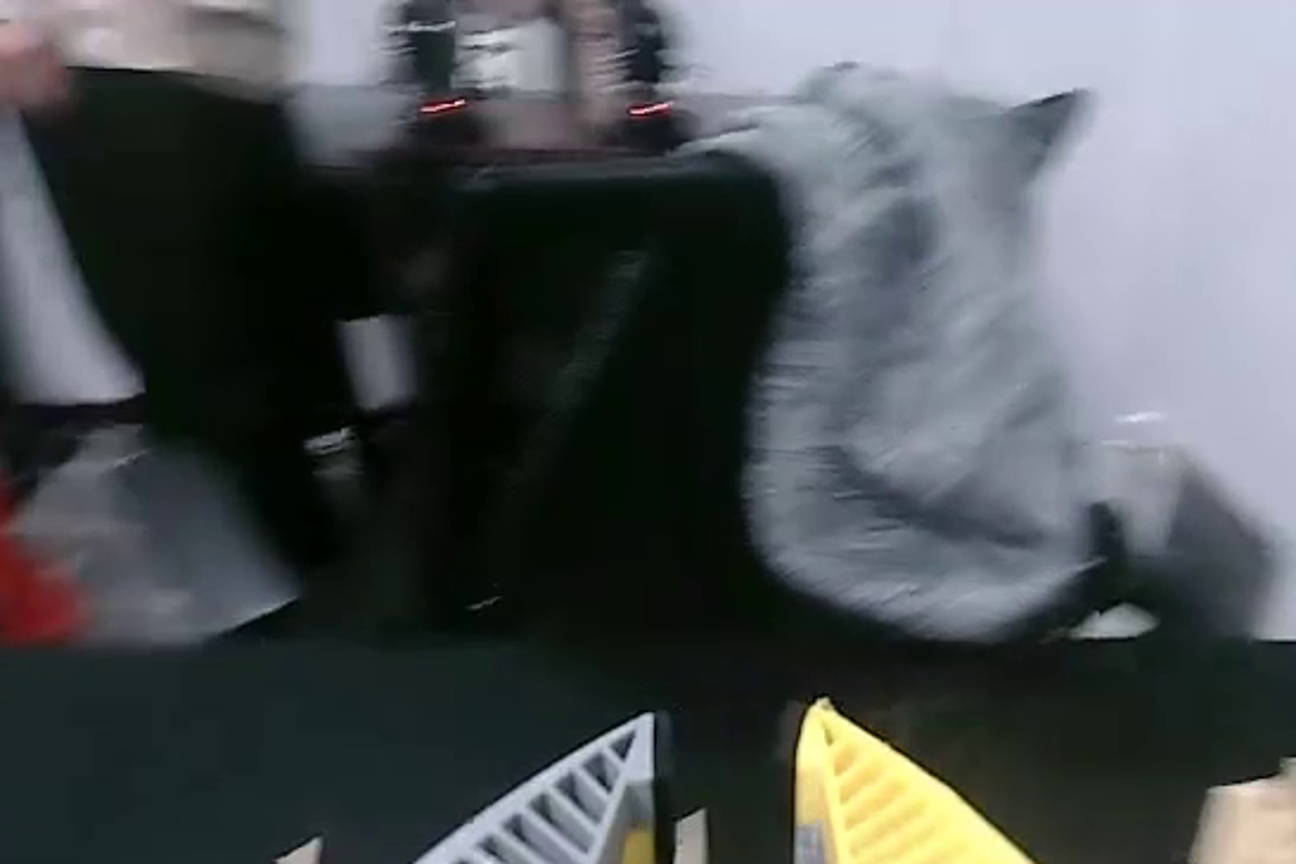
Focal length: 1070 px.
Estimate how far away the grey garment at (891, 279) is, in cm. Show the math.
True size ≈ 27.2 cm
Opposite edges: (881, 72), (908, 632)
Size in the image = √((908 − 881)² + (632 − 72)²) = 561 px
Depth = focal length × true size ÷ size in the image = 1070 × 27.2 ÷ 561 = 51.9 cm
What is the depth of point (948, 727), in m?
0.485
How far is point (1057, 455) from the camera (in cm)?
49.9
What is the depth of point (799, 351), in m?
0.563
